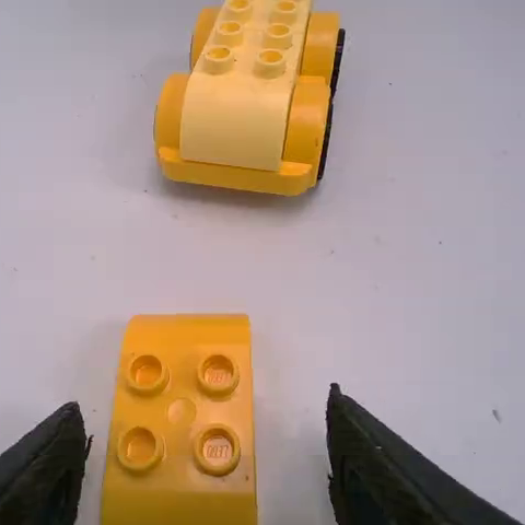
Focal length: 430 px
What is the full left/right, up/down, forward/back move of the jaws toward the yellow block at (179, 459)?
0.005 m to the left / 0.000 m down / 0.010 m back.
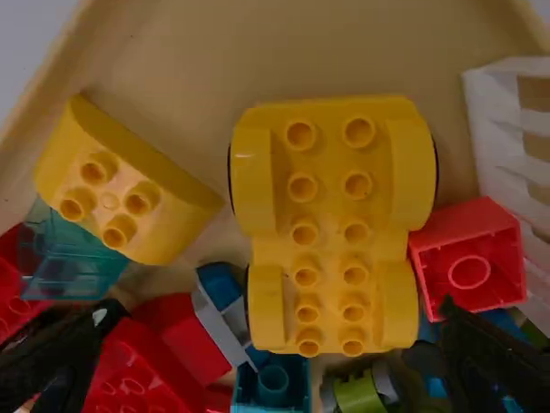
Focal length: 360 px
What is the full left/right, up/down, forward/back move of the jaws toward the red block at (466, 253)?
0.064 m to the right / 0.006 m up / 0.025 m forward.
